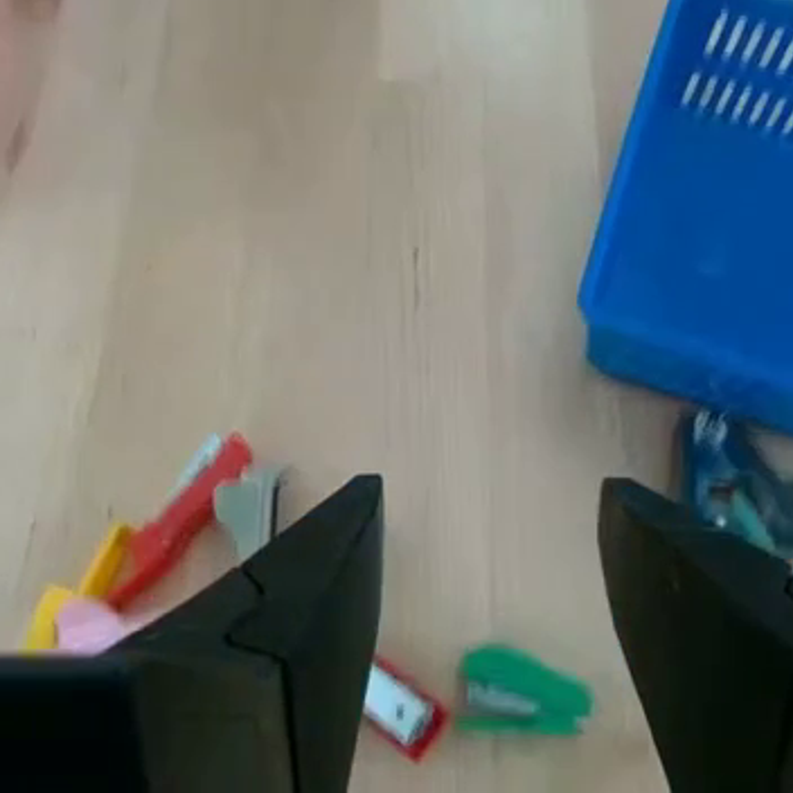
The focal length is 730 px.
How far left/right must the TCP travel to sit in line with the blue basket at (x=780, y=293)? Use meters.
0.122 m to the right
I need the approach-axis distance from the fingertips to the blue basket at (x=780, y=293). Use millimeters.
176 mm
